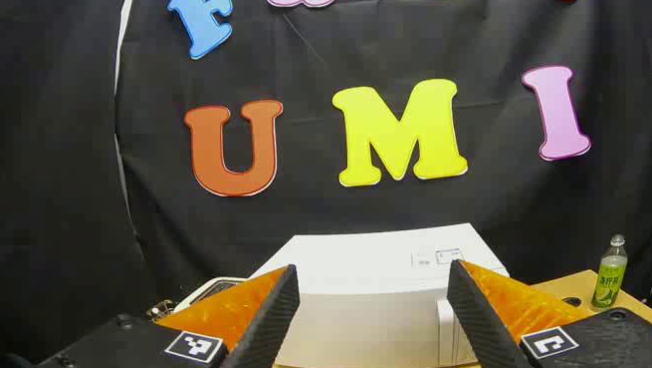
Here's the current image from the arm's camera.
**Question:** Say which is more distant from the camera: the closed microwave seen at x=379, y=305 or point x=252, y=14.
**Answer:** point x=252, y=14

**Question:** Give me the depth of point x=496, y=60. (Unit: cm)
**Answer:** 71.6 centimetres

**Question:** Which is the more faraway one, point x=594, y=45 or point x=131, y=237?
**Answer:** point x=131, y=237

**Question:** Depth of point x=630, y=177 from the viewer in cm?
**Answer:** 58.5 centimetres

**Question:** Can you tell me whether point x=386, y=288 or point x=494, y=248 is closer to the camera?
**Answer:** point x=386, y=288

